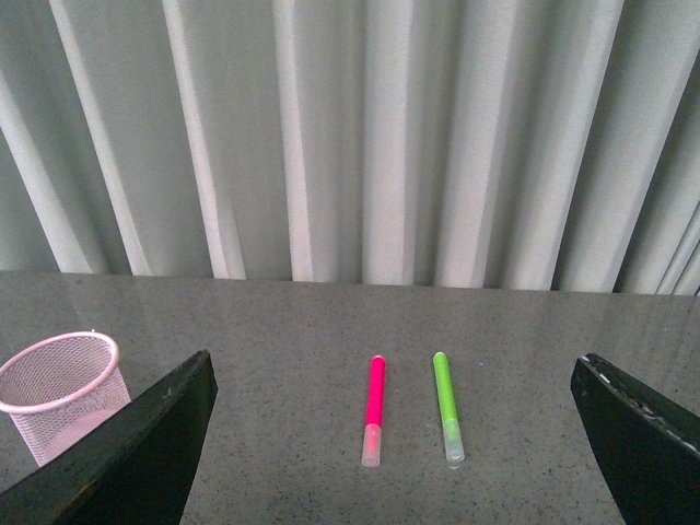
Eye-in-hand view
lens-to-surface at x=358, y=149 distance: 59 centimeters.
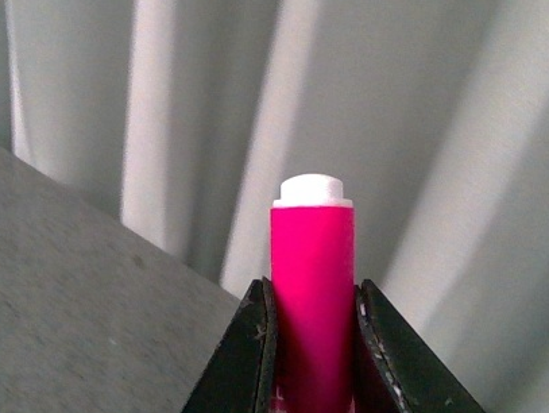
lens-to-surface at x=340, y=203 distance: 9 centimeters.
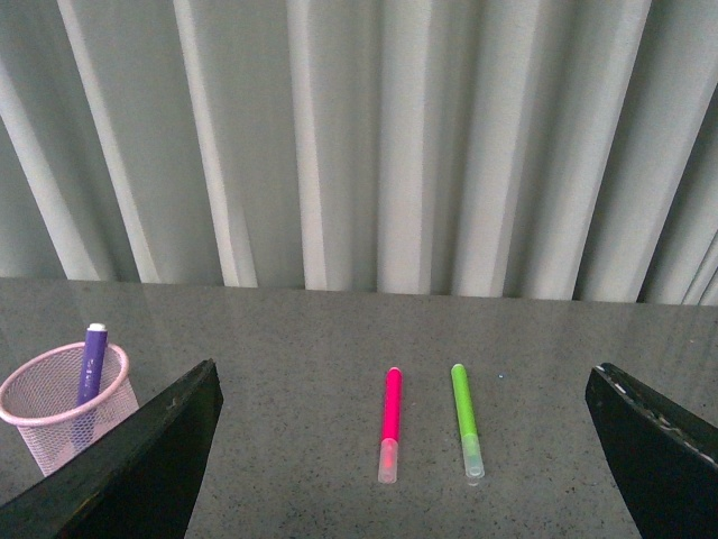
lens-to-surface at x=1, y=304 distance: 63 centimeters.
